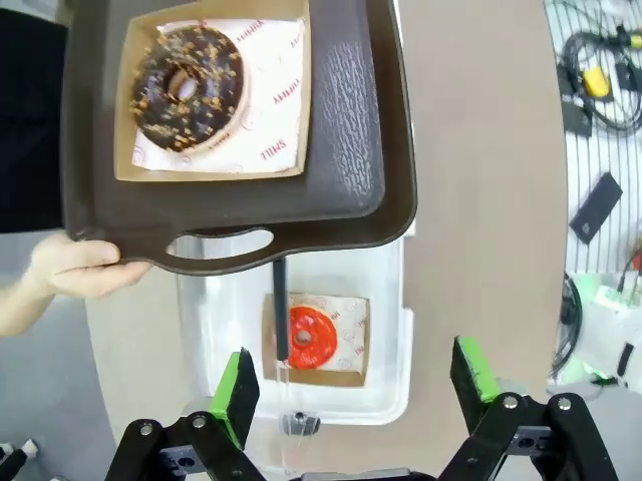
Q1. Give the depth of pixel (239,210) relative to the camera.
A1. From the viewpoint of this photo, pixel (239,210) is 26.3cm away.

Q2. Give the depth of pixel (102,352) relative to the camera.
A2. Along the camera's viewing axis, pixel (102,352) is 156.7cm out.

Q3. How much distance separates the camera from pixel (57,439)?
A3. Seen from the camera, pixel (57,439) lies at a depth of 173.0cm.

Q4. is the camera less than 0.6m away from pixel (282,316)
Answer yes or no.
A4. Yes.

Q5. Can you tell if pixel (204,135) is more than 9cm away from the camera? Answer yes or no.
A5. Yes.

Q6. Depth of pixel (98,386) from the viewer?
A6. From the viewpoint of this photo, pixel (98,386) is 160.4cm away.

